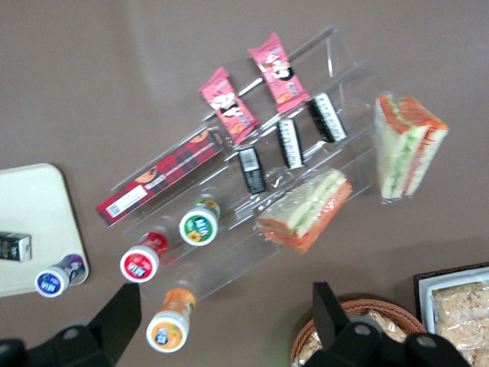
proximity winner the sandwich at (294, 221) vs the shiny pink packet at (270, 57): sandwich
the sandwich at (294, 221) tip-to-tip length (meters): 0.140
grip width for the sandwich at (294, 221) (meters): 0.068
